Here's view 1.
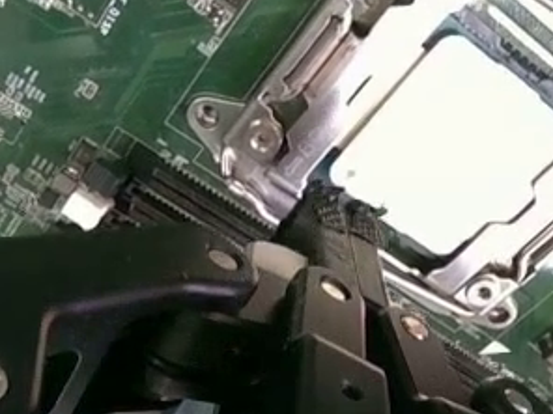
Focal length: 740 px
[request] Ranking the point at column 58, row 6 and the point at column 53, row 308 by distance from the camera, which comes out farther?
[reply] the point at column 58, row 6
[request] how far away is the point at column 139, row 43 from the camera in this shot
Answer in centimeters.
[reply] approx. 16.6 cm
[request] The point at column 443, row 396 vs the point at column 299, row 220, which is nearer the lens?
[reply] the point at column 443, row 396
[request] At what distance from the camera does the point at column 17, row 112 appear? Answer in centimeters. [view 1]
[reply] approx. 17.6 cm
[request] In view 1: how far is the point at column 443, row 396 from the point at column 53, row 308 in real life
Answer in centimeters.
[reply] approx. 5.7 cm
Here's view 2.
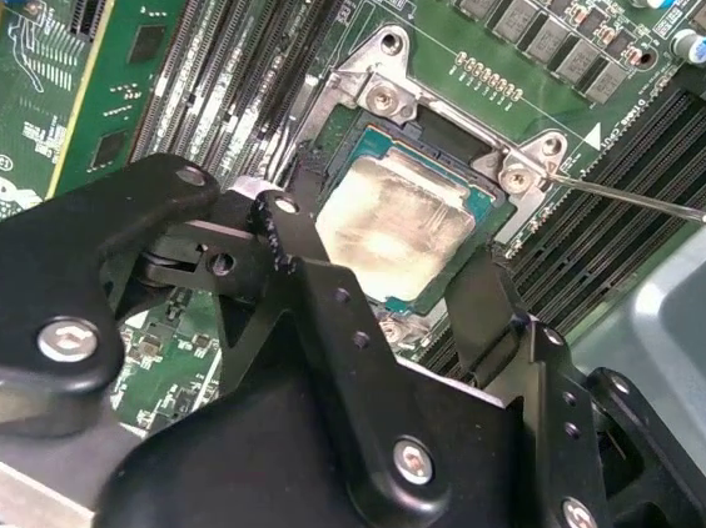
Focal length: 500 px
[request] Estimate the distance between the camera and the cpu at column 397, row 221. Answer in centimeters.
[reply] approx. 15.0 cm
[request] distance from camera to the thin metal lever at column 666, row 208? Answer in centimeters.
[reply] approx. 10.7 cm
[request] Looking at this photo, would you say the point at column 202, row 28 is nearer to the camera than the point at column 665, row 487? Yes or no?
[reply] no
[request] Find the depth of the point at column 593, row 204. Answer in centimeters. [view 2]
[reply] approx. 15.3 cm
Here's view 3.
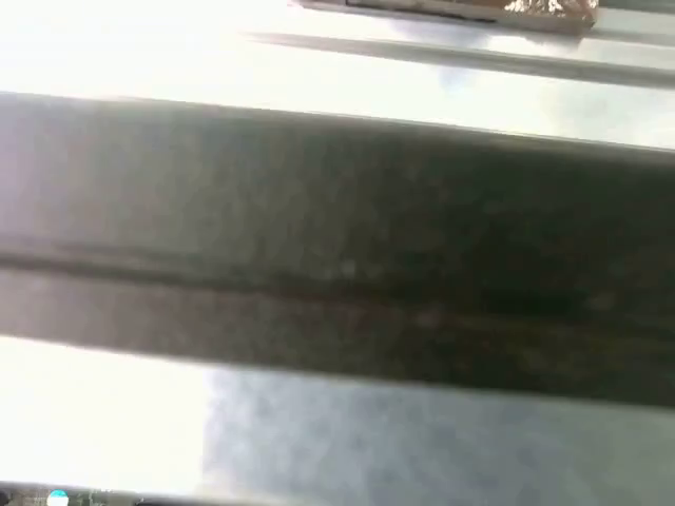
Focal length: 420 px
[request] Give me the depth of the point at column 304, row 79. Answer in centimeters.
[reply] approx. 20.2 cm
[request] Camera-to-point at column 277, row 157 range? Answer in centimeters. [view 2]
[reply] approx. 14.5 cm
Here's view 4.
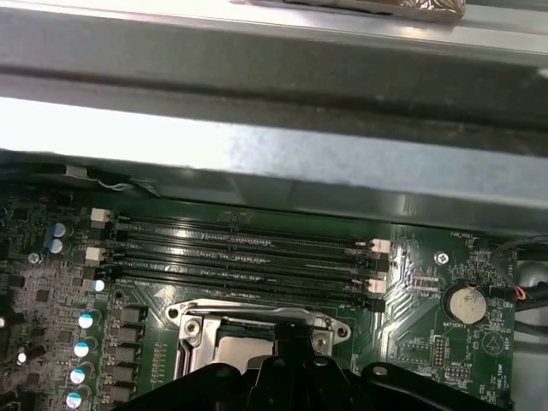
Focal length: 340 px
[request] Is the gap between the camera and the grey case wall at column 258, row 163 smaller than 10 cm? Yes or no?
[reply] yes
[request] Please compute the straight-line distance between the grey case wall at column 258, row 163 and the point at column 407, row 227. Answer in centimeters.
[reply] approx. 16.8 cm
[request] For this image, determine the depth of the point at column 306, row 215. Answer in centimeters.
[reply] approx. 19.1 cm
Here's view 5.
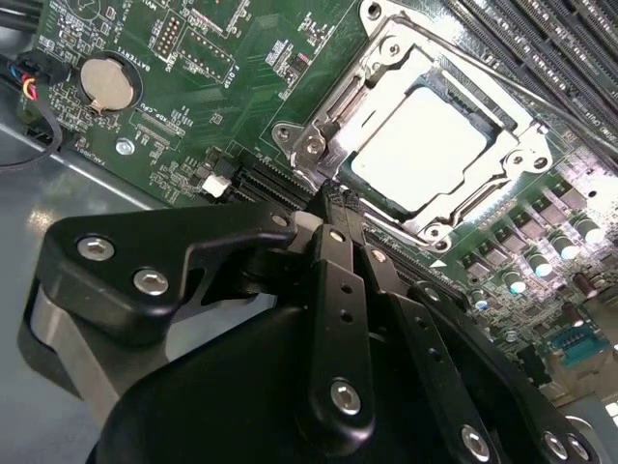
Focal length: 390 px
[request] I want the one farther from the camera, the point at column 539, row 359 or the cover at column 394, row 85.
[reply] the point at column 539, row 359
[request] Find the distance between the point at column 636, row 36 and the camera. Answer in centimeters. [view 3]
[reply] approx. 20.5 cm
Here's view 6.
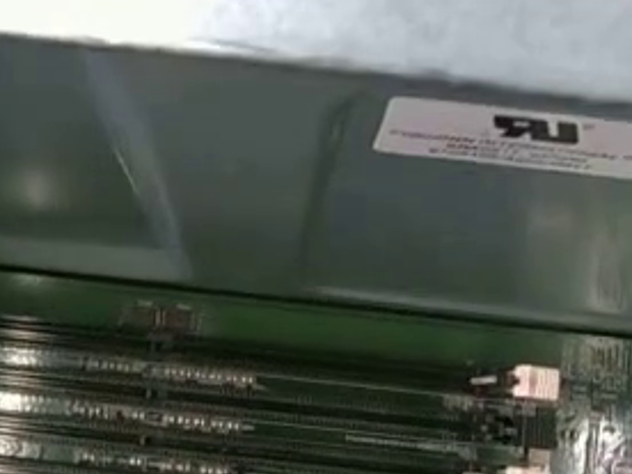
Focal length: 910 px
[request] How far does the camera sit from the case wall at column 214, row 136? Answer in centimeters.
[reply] approx. 10.4 cm
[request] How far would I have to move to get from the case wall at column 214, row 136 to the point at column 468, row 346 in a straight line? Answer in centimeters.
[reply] approx. 11.1 cm
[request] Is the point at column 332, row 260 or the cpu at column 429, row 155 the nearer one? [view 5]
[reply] the point at column 332, row 260
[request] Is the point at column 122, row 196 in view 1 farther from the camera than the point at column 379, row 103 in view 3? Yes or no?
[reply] no
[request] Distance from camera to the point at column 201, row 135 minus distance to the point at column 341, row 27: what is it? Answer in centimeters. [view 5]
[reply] approx. 2.6 cm
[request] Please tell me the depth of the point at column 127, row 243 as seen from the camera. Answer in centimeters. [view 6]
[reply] approx. 17.0 cm
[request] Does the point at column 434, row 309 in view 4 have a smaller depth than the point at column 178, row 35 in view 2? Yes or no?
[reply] no
